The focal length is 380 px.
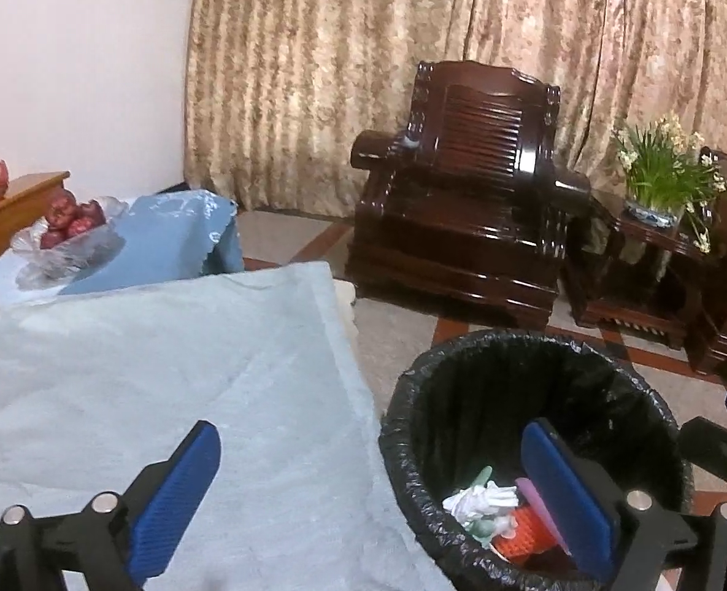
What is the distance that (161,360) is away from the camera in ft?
1.285

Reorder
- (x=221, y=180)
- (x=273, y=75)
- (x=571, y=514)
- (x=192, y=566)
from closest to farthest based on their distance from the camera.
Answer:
(x=571, y=514)
(x=192, y=566)
(x=273, y=75)
(x=221, y=180)

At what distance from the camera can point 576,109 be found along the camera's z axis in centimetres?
150.2

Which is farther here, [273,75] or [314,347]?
[273,75]

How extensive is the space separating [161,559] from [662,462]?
1.516ft

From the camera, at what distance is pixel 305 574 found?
0.697 ft

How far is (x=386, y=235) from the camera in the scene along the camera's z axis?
4.352 feet

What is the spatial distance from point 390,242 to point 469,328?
427 mm

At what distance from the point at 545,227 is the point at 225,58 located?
206.4 centimetres

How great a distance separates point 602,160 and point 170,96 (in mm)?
2524

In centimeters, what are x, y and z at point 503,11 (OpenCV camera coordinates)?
(67.3, -140.8, 136.6)

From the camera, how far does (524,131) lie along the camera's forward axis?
1.512m

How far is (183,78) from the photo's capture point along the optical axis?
1.992 meters

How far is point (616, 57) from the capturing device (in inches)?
49.47

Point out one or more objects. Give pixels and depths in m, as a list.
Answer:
- dark side table (635,277): 1.607 m
- blue patterned cloth (175,234): 0.717 m
- blue-and-white pot (652,215): 1.165 m
- pale blue-grey textured cloth (156,388): 0.354 m

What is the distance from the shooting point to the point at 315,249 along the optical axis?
183.0 centimetres

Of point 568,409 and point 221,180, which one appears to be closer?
point 568,409

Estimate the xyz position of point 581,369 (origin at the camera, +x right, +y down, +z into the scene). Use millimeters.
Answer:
(274, 91, 409)
